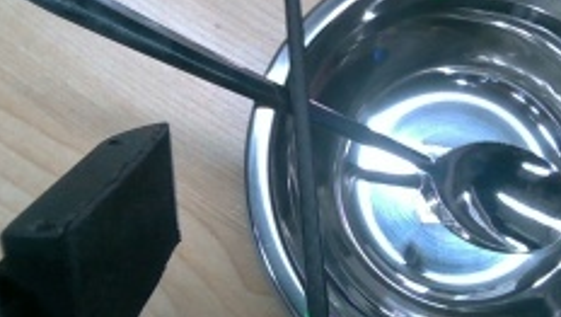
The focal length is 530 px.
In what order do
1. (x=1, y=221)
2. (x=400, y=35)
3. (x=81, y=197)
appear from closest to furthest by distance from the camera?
1. (x=81, y=197)
2. (x=400, y=35)
3. (x=1, y=221)

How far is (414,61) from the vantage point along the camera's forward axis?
0.604 ft

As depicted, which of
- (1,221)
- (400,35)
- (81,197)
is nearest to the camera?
(81,197)

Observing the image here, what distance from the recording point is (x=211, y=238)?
197 millimetres

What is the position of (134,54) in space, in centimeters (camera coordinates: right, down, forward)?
(-5.9, -4.3, 21.7)

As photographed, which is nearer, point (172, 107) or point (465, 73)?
point (465, 73)

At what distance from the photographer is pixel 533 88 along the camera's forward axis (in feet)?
0.588

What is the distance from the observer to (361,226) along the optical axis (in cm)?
18.5

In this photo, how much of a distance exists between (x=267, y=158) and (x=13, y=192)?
11.4 cm

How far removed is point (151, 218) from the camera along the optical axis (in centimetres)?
9.2

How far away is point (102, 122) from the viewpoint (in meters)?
0.212

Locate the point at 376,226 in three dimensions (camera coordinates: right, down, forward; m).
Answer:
(0.034, 0.024, 0.186)

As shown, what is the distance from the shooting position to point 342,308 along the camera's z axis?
147mm

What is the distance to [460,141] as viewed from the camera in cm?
18.8

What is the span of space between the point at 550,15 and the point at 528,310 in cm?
9.6

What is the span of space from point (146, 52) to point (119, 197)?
0.067 m

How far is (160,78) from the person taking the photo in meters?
0.214

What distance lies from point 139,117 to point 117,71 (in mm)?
22

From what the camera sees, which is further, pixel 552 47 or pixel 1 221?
pixel 1 221

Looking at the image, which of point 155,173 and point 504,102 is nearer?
point 155,173

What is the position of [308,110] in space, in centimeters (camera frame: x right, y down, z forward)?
(0.9, -1.4, 15.5)

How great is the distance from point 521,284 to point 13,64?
21.2cm

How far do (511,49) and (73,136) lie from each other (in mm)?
168
